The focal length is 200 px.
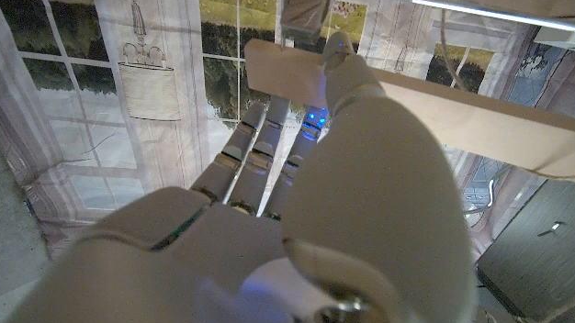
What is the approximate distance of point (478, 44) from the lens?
1.631 feet

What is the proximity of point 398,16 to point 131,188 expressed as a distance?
0.787 m

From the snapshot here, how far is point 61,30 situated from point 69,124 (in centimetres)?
18.9

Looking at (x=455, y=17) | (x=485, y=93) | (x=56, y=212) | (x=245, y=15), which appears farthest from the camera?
(x=56, y=212)

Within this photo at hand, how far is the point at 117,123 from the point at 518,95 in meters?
1.065

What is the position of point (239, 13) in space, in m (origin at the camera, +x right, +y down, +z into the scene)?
(-0.097, -0.278, 0.427)

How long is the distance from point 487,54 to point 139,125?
87.5 centimetres

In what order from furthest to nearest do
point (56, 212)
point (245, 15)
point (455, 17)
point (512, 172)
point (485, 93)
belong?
point (512, 172)
point (56, 212)
point (485, 93)
point (455, 17)
point (245, 15)

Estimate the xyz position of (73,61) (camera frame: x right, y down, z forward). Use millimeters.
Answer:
(-448, -194, 444)

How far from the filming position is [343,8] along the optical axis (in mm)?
436

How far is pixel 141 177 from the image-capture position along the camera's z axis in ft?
1.870

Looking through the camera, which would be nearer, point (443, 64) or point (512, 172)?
point (443, 64)

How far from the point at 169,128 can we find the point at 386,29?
0.551 metres

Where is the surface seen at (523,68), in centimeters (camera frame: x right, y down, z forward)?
(62.6, -22.8, 53.8)

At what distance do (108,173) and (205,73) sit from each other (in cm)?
37.6

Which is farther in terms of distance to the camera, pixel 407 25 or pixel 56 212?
pixel 56 212

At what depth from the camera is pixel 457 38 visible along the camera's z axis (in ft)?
1.601

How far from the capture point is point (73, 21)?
1.363ft

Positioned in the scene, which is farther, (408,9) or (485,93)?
(485,93)

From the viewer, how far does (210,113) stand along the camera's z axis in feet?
1.662

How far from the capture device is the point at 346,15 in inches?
17.37

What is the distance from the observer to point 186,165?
56.2 cm

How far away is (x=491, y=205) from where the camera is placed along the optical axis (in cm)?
70.7
